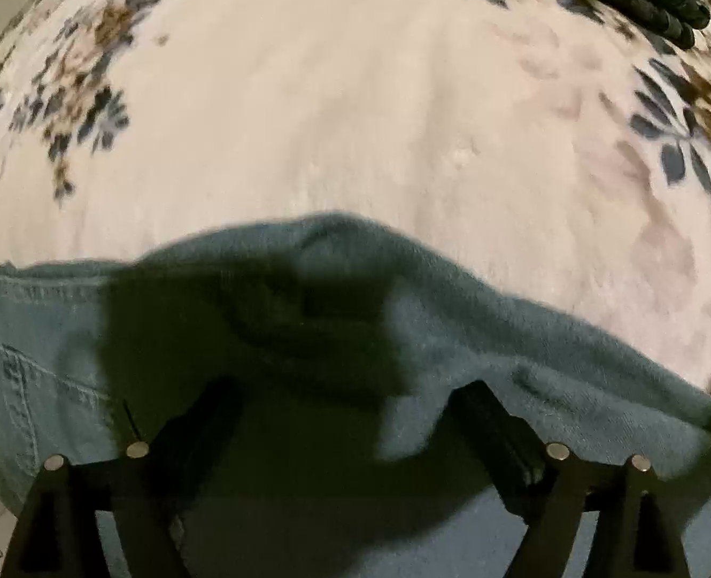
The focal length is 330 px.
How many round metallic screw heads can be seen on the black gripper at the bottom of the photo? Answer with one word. Four
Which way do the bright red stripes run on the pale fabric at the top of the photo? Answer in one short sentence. The pale fabric has no red stripes; it has a floral pattern with dark leaves.
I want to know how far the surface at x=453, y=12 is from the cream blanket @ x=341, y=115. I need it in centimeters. 10.8
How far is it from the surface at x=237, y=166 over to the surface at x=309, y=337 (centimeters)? 9.4
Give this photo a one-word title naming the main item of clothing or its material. Denim
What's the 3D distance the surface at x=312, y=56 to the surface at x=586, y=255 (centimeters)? 17.5
